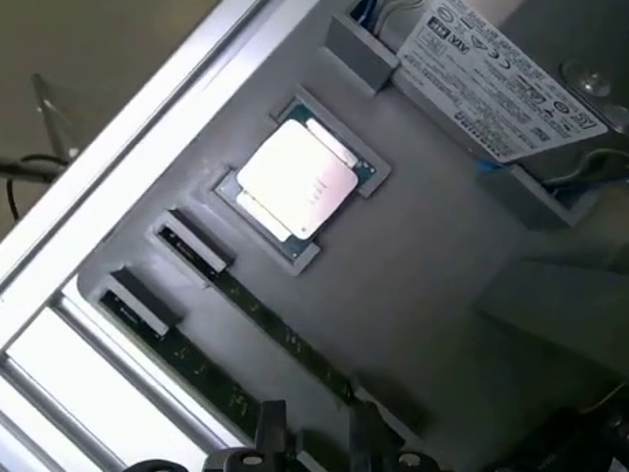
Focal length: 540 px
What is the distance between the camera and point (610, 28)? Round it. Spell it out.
Twelve centimetres.
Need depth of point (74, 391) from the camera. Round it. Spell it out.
Twenty-five centimetres.
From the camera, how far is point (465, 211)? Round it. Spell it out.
Twenty-five centimetres.
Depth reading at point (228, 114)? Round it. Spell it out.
Twenty-five centimetres.
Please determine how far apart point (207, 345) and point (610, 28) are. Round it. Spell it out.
Twenty centimetres.
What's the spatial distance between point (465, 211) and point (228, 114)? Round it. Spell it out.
Twelve centimetres.
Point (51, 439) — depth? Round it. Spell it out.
Twenty-five centimetres.
